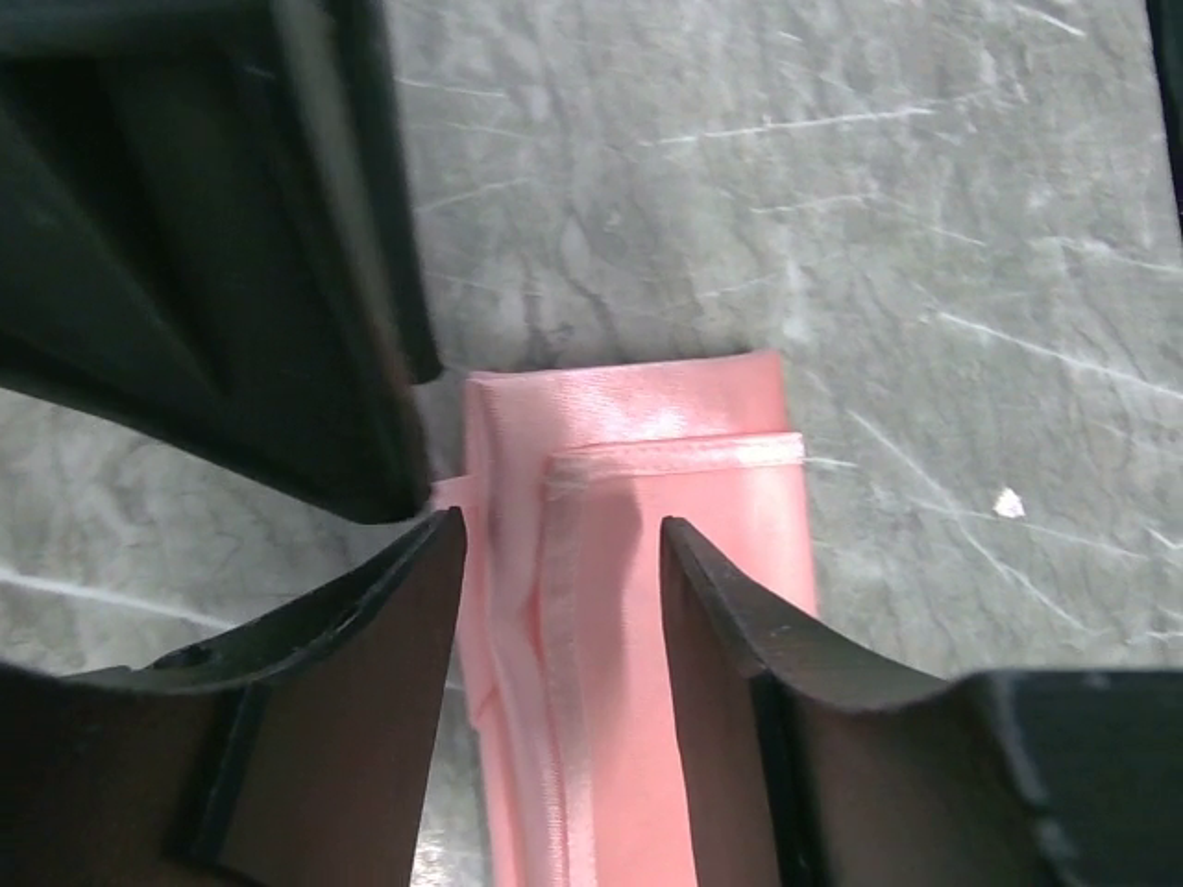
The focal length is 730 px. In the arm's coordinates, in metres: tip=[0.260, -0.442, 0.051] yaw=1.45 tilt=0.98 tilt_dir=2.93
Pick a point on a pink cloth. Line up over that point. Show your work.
Pink cloth: at (581, 457)
Where the gripper would land: (556, 533)
Error right in the image ~ 0.005 m
Error up in the image ~ 0.017 m
Image right, in the arm's axes = (cos(yaw), sin(yaw)) = (cos(1.45), sin(1.45)) = (0.121, 0.993)
Image up, in the arm's axes = (-sin(yaw), cos(yaw)) = (-0.993, 0.121)
Move = error right * image right + error up * image up = 0.005 * (0.121, 0.993) + 0.017 * (-0.993, 0.121) = (-0.016, 0.007) m
Target = tip + move = (0.260, -0.442) + (-0.016, 0.007) = (0.244, -0.435) m
Distance to move = sqrt((-0.016)**2 + 0.007**2) = 0.017 m
Already lined up (within 0.02 m)? 0.017 < 0.02, so yes
